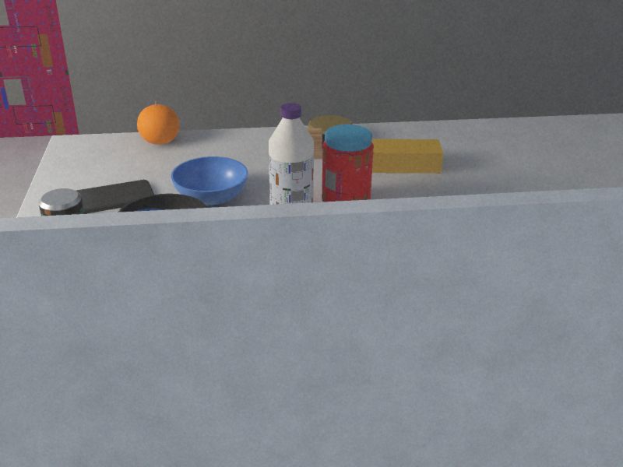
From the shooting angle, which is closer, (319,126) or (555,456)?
(555,456)

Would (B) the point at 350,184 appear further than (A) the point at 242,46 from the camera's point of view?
No

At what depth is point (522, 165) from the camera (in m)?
1.316

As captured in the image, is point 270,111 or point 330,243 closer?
point 330,243

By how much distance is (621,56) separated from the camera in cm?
176.7

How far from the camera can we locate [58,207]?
91.3cm

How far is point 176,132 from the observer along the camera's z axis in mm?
1362

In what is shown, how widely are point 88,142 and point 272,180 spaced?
0.462 m

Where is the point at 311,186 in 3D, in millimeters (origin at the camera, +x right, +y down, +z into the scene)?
(-1, -72, 1118)

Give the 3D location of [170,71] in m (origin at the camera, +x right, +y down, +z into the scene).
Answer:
(-0.318, -0.367, 1.659)

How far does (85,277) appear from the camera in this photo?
57.7 centimetres

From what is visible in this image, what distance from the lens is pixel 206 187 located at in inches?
48.34

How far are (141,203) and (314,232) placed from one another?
0.588 m

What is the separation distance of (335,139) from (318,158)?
216 millimetres

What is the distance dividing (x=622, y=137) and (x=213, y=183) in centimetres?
79.6

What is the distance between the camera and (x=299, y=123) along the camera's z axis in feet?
3.512

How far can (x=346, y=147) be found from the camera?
1.108 metres
